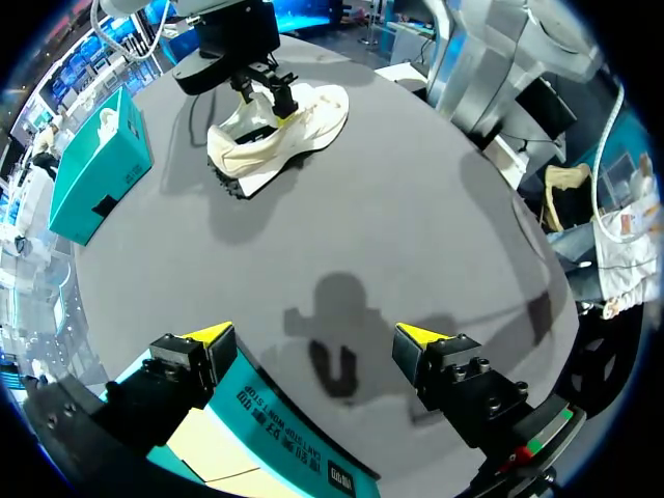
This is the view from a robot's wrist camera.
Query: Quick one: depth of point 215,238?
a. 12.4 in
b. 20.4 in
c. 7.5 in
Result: a
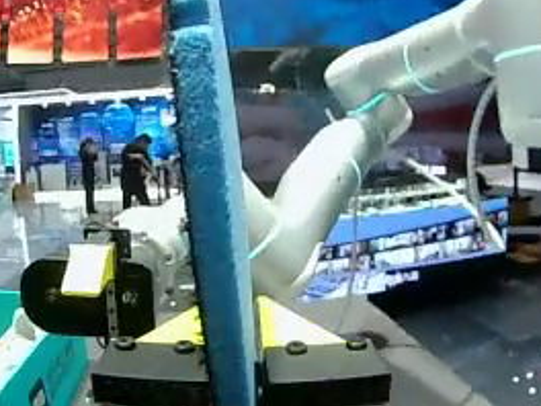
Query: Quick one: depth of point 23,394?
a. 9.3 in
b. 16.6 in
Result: b
